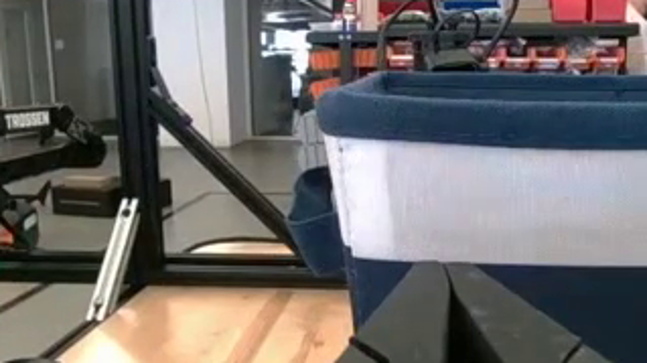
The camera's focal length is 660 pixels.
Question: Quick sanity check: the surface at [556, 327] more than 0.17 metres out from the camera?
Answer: No

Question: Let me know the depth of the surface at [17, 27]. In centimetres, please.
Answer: 492.4 centimetres, roughly.

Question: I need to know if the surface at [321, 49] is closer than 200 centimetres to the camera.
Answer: No

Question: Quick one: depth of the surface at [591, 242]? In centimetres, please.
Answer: It's about 14.4 centimetres away.

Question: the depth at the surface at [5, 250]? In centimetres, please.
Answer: Depth: 87.9 centimetres.

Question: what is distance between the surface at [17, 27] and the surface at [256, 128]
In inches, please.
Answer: Best guess: 73.6 inches.

